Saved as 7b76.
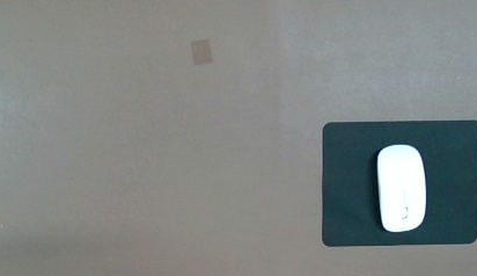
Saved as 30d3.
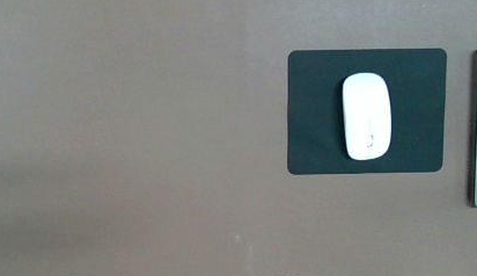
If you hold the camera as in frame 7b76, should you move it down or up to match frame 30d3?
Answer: Down.
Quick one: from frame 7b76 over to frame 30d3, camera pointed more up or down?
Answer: Down.
